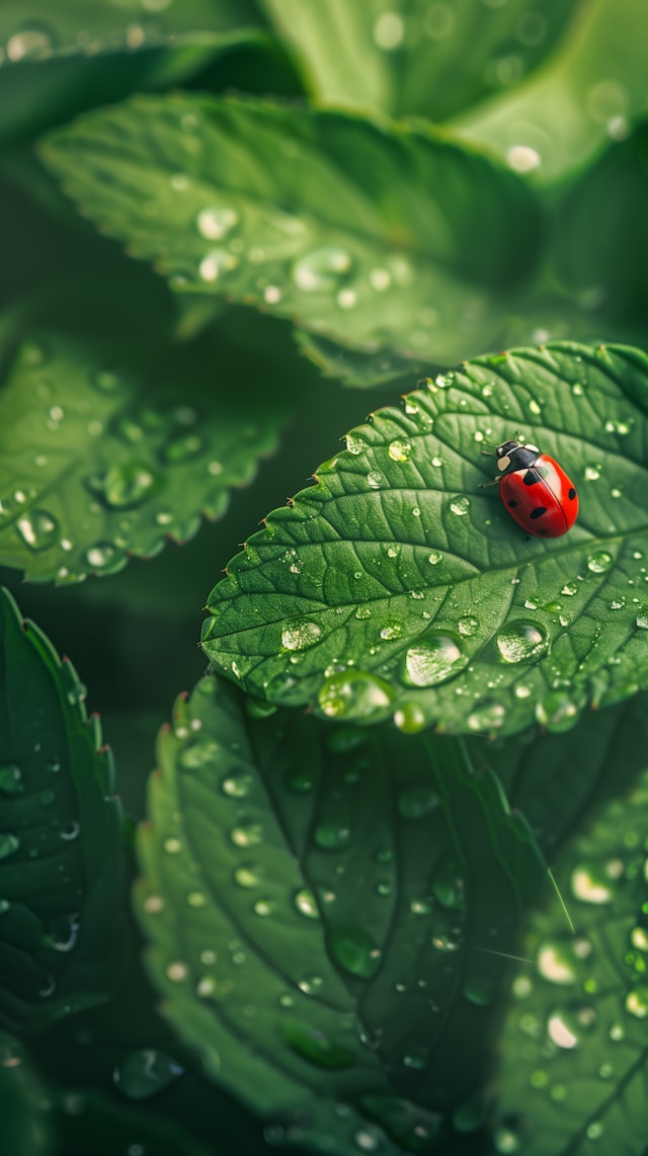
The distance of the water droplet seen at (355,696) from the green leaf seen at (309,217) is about 4.3 cm.
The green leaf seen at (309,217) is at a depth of 10.0 cm.
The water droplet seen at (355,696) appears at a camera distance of 7.5 cm.
